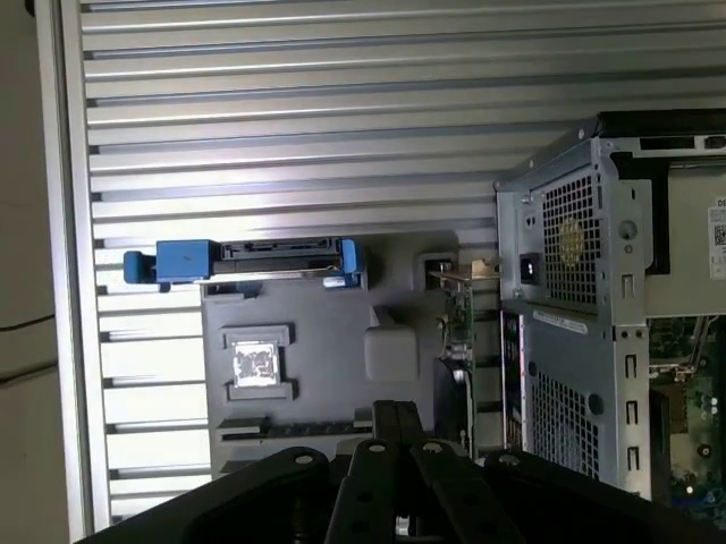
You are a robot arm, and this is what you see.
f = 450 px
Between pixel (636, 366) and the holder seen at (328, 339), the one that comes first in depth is pixel (636, 366).
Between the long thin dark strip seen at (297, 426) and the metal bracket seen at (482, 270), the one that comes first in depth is the metal bracket.
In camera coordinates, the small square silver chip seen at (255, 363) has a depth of 36.1 centimeters.
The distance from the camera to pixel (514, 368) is 34.3 centimeters.
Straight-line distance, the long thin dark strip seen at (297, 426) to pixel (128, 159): 26.8 centimeters.
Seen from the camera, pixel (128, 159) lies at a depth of 37.8 centimeters.
